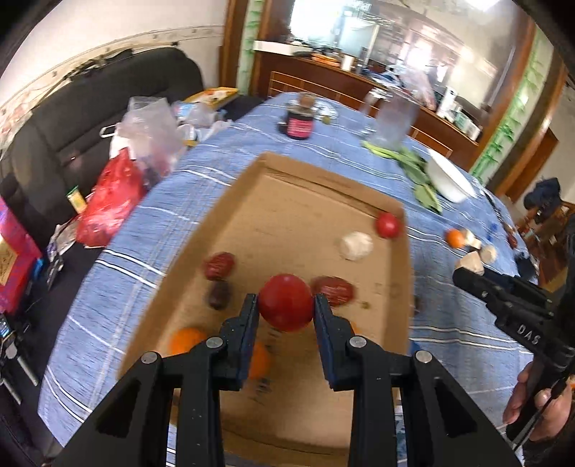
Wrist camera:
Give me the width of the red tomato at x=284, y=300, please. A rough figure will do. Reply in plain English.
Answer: The breadth of the red tomato at x=284, y=300 is about 3 centimetres.
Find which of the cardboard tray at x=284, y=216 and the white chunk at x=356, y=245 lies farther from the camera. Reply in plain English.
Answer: Ranking the cardboard tray at x=284, y=216 and the white chunk at x=356, y=245 by depth, the farther comes out as the cardboard tray.
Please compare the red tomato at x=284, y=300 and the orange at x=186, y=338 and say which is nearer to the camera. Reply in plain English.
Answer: Out of the red tomato at x=284, y=300 and the orange at x=186, y=338, closest to the camera is the red tomato.
